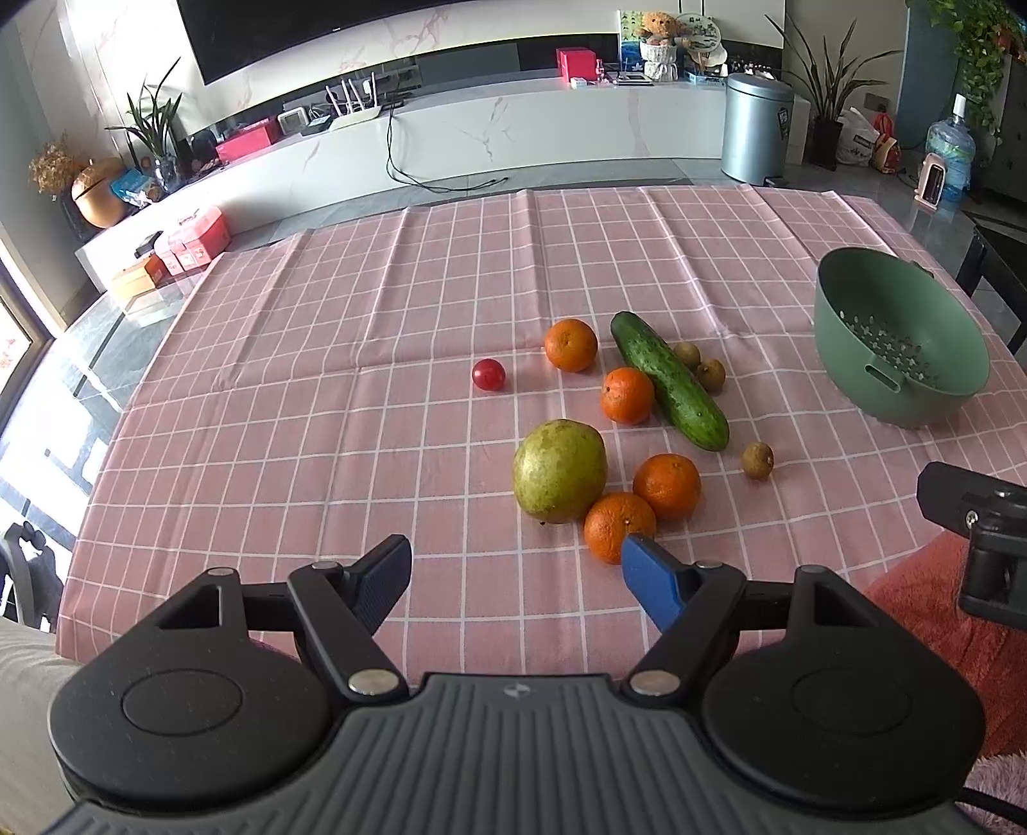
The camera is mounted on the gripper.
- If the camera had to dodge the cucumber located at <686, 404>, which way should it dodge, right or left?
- Left
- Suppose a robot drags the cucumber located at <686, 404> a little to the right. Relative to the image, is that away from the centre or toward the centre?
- Away from the centre
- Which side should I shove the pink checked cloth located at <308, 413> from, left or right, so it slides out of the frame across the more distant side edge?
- Left
